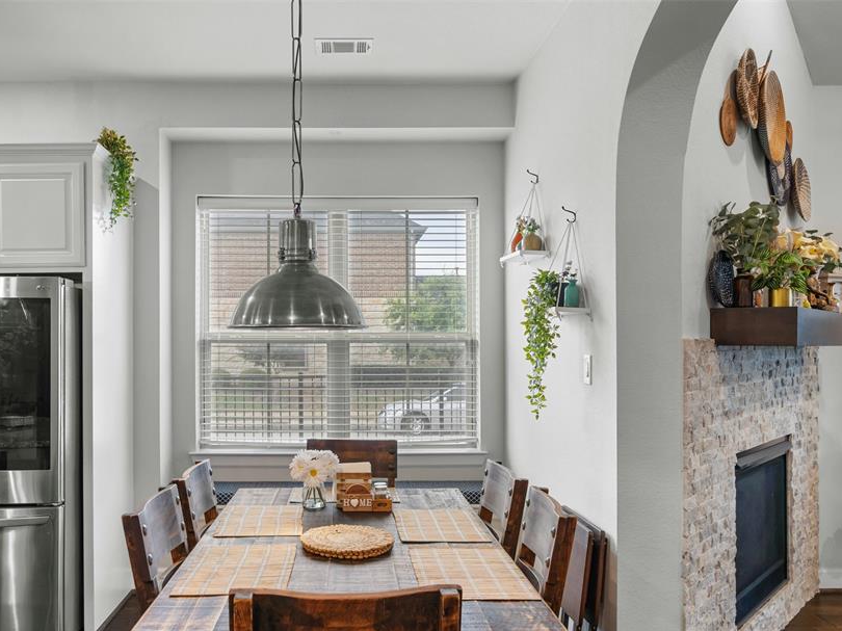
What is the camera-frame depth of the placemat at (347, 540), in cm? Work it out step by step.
Opposite edges: (300, 542), (394, 542)
Physical span across the line of sight ≈ 32.1 cm
Apparent span = 394 − 300 = 94 px
Focal length ≈ 680 px
Depth = focal length × physical span ÷ apparent span = 680 × 32.1 ÷ 94 = 232.2 cm
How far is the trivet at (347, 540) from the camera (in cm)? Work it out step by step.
Opposite edges: (300, 542), (394, 542)
Physical span across the line of sight ≈ 32.1 cm
Apparent span = 394 − 300 = 94 px
Depth = focal length × physical span ÷ apparent span = 680 × 32.1 ÷ 94 = 232.2 cm
